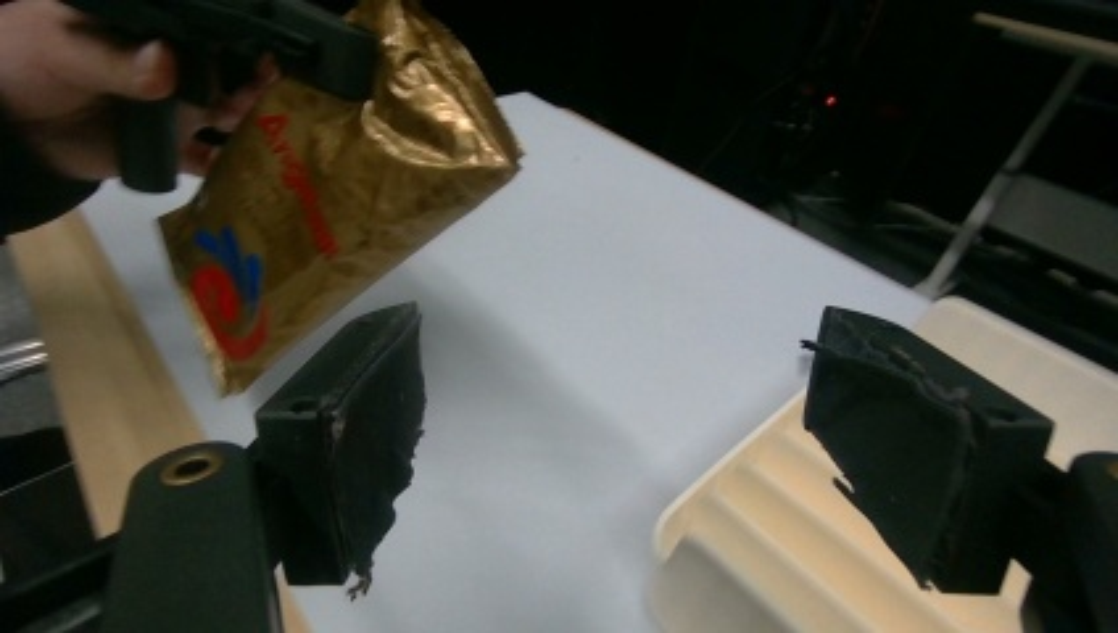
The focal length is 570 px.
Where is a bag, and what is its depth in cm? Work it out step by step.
Pixel: (315, 199)
Edge pixels: (256, 109), (384, 271)
Span in pixels = √((384 − 256)² + (271 − 109)²) = 206 px
True span ≈ 8.4 cm
Depth = focal length × true span ÷ span in pixels = 570 × 8.4 ÷ 206 = 23.2 cm
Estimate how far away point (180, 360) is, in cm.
34.2
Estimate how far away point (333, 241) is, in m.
0.229
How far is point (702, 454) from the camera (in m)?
0.330
